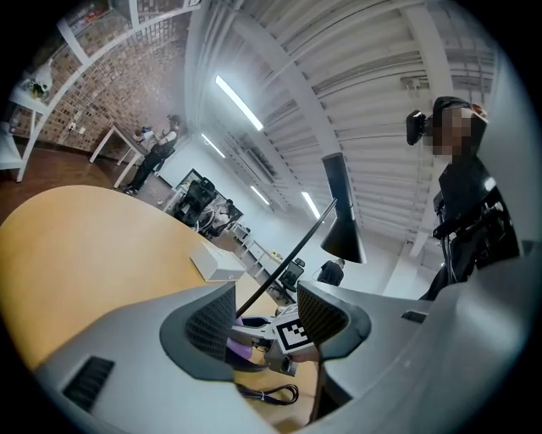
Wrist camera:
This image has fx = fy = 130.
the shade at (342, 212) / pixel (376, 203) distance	2.83 m.
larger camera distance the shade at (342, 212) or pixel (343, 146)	Pixel (343, 146).
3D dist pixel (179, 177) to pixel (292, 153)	4.12 m.
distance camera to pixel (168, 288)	0.25 m.
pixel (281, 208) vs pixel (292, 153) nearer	Pixel (292, 153).
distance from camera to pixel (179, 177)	4.13 m.
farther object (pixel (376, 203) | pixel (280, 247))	Pixel (280, 247).
